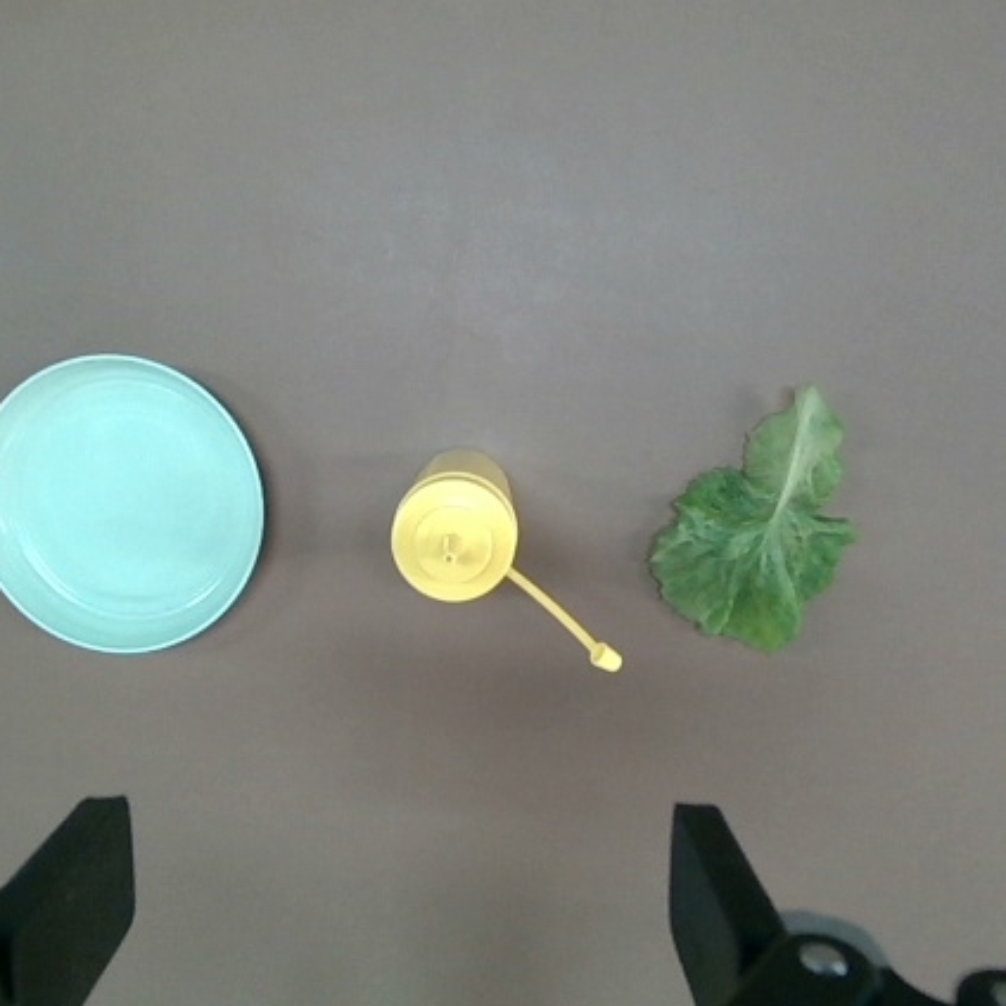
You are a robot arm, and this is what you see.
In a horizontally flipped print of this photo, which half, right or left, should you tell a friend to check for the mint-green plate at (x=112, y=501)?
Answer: right
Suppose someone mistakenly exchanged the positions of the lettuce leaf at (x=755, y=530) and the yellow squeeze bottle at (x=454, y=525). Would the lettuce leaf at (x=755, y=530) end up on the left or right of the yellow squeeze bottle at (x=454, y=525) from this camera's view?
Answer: left
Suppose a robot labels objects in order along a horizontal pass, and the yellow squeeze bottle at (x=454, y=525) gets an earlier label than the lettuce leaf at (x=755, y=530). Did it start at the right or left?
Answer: left
